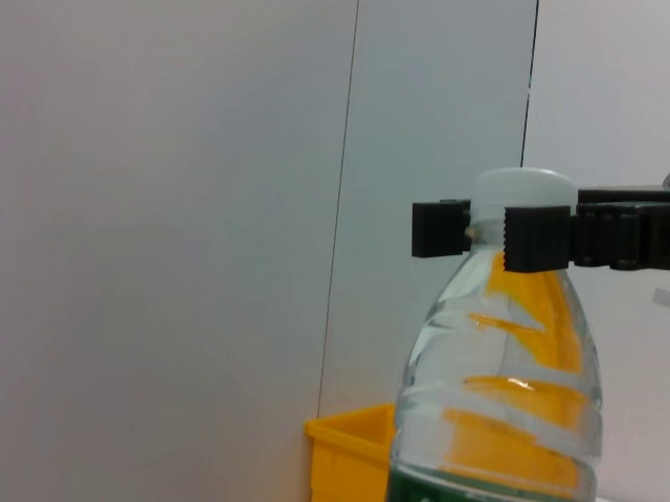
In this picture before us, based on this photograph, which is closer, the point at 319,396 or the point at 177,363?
the point at 177,363

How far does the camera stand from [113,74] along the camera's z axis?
407 mm

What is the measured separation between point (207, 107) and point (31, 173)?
0.459ft

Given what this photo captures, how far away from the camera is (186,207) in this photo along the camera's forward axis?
18.03 inches

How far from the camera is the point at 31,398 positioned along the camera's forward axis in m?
0.381

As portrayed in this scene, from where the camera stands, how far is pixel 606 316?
836 mm

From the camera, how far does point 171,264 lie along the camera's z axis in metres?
0.451

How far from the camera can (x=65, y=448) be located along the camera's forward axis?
39.9 centimetres

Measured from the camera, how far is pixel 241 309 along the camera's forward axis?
506 millimetres

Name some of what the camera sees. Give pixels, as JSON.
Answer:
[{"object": "white cap", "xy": [522, 189]}]

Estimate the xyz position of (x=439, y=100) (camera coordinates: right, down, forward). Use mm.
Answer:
(125, -173, 722)

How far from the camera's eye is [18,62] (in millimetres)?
362

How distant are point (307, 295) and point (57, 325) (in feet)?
0.756

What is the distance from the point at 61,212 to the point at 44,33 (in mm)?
104

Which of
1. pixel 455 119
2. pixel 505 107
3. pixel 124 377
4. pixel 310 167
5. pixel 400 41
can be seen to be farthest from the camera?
pixel 505 107

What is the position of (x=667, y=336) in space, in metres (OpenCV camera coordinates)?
(0.418, 0.102, 0.794)

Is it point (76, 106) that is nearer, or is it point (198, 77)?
point (76, 106)

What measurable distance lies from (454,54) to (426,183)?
0.159m
